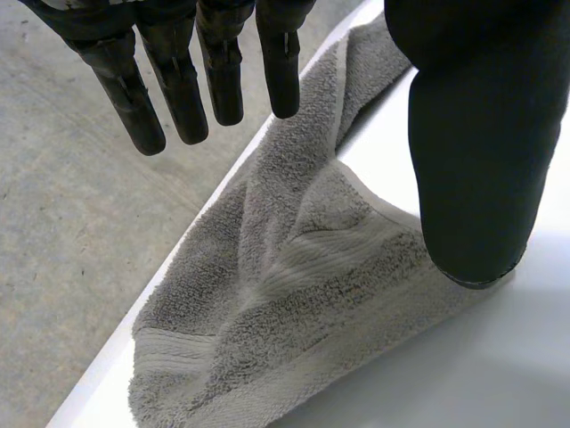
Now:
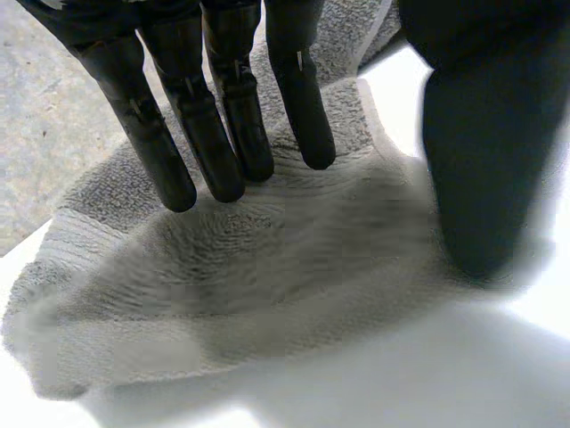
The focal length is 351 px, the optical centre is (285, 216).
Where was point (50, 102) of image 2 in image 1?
[82, 245]
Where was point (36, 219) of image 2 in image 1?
[89, 352]
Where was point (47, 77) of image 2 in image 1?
[77, 224]
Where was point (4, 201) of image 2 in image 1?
[60, 344]
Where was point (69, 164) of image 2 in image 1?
[108, 292]
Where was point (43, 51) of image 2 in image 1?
[70, 204]
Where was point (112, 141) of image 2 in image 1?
[141, 261]
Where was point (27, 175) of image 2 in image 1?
[75, 314]
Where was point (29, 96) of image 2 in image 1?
[65, 245]
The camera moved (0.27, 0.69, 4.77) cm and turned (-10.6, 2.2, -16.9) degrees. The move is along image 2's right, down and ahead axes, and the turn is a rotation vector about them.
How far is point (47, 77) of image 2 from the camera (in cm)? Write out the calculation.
Same point in image 1: (77, 224)
Lens distortion: small
With the camera's turn undone = (77, 224) rotated by (10.6, -2.2, 16.9) degrees = (69, 92)
Shift in x = 69 - 47 = 22 px
Pixels from centre = 69 - 285 = -216 px
Depth = (focal length * move right - pixels from centre * move ahead) / shift = (351 * 0.27 - (-216) * 4.77) / 22 = (94.77 - (-1030.32)) / 22 = 1125.09 / 22 = 51.1 cm
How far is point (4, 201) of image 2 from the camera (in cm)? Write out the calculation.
Same point in image 1: (60, 344)
Lens distortion: small
With the camera's turn undone = (60, 344) rotated by (10.6, -2.2, 16.9) degrees = (30, 207)
Shift in x = 30 - 4 = 26 px
Pixels from centre = 30 - 285 = -255 px
Depth = (focal length * move right - pixels from centre * move ahead) / shift = (351 * 0.27 - (-255) * 4.77) / 26 = (94.77 - (-1216.35)) / 26 = 1311.12 / 26 = 50.4 cm
